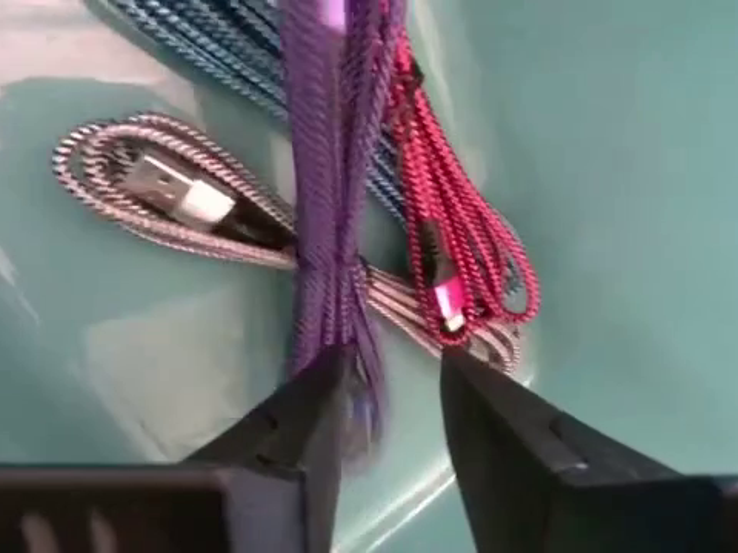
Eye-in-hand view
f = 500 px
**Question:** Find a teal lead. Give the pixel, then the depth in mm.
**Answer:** x=211, y=37, 123 mm

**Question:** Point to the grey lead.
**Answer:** x=157, y=183

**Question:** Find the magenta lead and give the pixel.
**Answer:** x=455, y=231

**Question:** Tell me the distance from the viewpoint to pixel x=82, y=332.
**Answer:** 129 mm

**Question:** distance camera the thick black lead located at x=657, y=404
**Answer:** not visible

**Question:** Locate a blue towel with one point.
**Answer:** not visible

